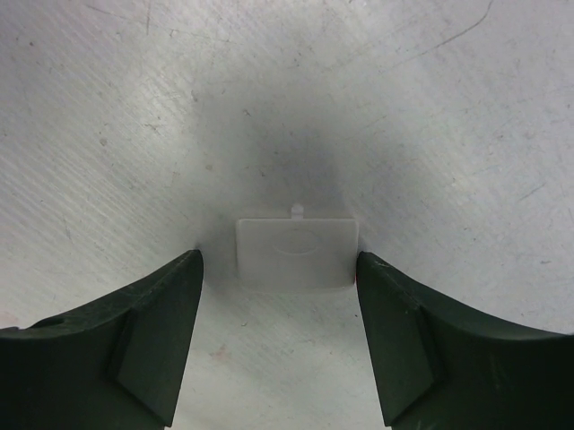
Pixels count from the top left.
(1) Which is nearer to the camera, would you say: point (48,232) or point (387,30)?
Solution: Point (387,30)
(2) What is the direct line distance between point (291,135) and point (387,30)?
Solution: About 46 millimetres
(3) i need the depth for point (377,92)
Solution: About 122 millimetres
